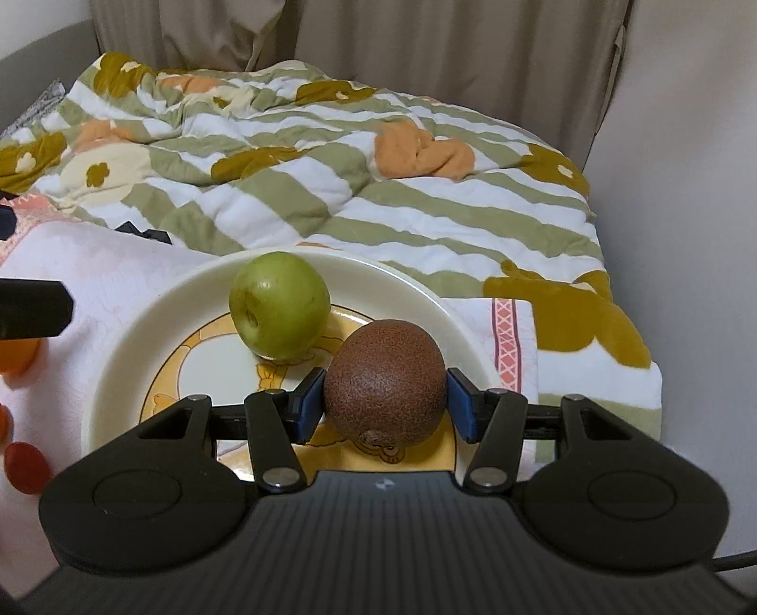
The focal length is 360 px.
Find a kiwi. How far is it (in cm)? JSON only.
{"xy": [384, 387], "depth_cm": 12.0}
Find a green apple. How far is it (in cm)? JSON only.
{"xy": [279, 302], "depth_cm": 15.4}
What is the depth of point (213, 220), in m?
0.47
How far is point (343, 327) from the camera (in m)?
0.20
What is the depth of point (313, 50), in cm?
104.3
